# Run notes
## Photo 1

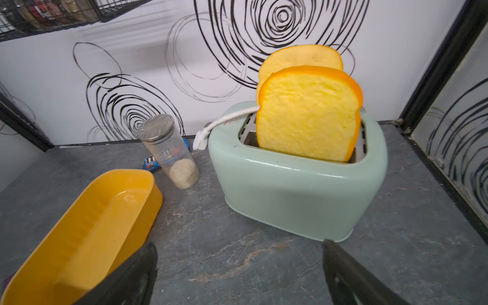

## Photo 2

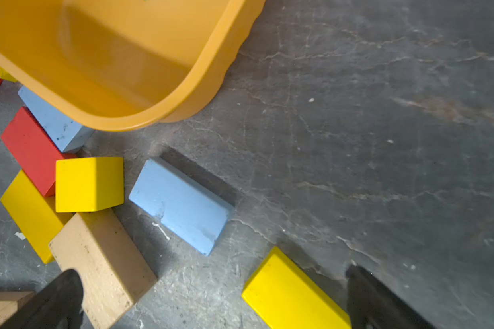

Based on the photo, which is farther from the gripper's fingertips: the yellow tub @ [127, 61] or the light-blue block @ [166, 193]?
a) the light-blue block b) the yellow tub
b) the yellow tub

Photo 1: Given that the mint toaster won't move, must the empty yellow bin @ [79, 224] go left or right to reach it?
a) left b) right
b) right

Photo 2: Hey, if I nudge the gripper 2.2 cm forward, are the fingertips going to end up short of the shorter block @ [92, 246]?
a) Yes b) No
a) Yes

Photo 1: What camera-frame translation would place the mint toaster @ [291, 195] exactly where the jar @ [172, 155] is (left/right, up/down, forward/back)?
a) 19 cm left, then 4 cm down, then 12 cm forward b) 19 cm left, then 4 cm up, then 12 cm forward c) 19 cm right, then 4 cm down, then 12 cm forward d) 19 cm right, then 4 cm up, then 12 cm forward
b) 19 cm left, then 4 cm up, then 12 cm forward

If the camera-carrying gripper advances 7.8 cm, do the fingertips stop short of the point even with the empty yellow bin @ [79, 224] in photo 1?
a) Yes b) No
a) Yes

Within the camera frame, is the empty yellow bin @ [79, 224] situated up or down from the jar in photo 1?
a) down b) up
a) down

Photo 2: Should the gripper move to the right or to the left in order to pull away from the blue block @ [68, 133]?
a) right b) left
a) right

